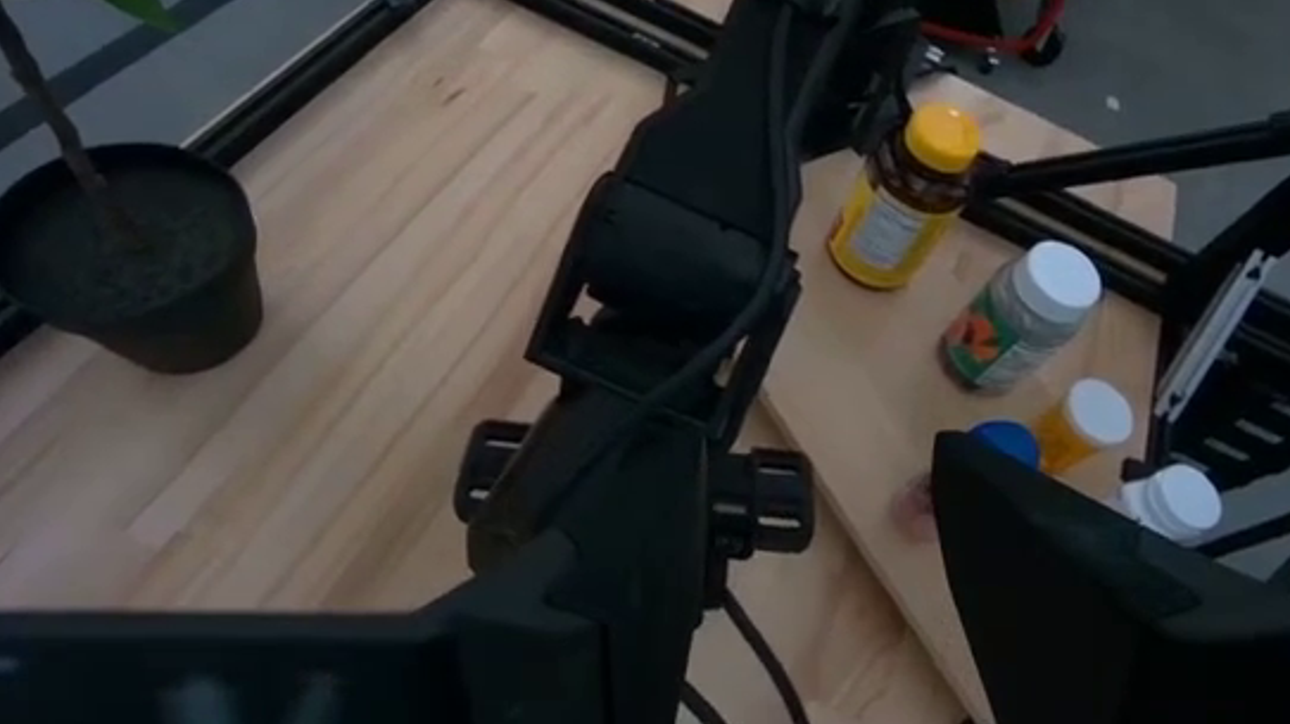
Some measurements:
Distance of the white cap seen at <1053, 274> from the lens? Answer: 46.6 centimeters
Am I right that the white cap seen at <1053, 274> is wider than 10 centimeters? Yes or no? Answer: no
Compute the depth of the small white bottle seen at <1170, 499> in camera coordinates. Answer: 44.3 centimeters
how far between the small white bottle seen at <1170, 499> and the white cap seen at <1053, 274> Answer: 14.7 centimeters
